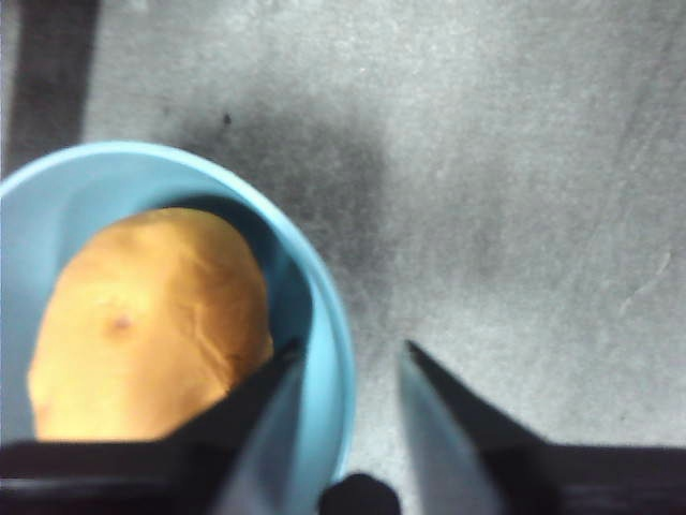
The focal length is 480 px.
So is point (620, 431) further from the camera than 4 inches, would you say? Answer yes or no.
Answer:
yes
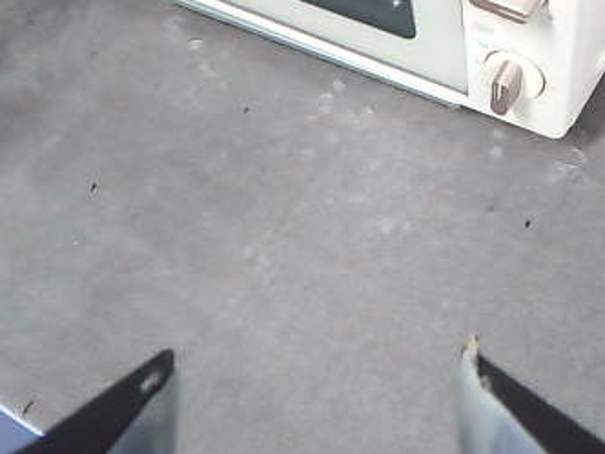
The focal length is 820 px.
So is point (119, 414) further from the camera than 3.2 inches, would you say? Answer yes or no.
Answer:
yes
